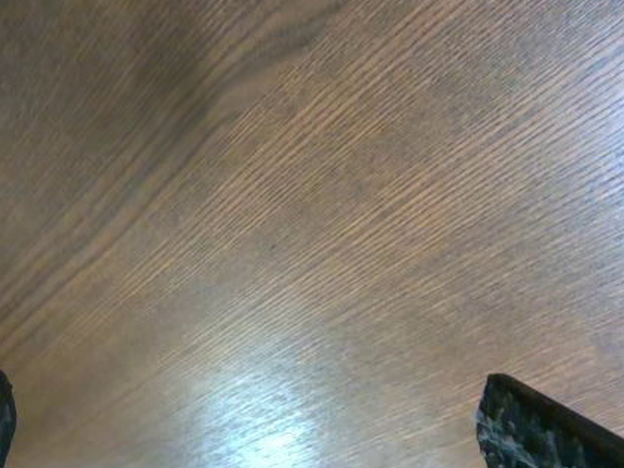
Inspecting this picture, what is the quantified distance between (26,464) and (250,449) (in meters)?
0.20

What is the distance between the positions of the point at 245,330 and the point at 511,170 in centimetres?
14.5

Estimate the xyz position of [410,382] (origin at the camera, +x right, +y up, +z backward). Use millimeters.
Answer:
(48, -74, -247)

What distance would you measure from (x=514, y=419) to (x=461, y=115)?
0.13 m

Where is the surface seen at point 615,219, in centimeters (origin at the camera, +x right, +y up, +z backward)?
(11.3, 0.6, -19.7)

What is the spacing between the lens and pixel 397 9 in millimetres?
176

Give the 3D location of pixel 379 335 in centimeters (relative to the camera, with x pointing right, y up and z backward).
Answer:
(3.1, -4.9, -23.9)

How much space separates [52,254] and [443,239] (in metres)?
0.20

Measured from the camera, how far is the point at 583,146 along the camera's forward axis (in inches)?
7.39

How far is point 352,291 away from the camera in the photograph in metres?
0.23

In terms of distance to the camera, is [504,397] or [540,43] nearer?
[504,397]

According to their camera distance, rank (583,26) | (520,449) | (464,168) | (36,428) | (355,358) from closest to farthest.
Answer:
(520,449) < (583,26) < (464,168) < (355,358) < (36,428)

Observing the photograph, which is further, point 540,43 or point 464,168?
point 464,168

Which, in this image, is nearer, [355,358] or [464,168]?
[464,168]

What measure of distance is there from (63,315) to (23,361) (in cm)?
6.1

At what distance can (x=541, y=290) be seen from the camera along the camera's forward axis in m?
0.21

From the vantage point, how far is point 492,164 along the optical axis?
195mm

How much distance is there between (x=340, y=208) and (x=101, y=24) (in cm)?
12.9

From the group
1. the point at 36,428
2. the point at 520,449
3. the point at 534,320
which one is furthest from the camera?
the point at 36,428

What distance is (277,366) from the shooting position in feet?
0.85

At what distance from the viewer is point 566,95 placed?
7.12 inches

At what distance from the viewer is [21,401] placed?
1.036 ft

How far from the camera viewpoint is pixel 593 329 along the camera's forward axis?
0.22 m
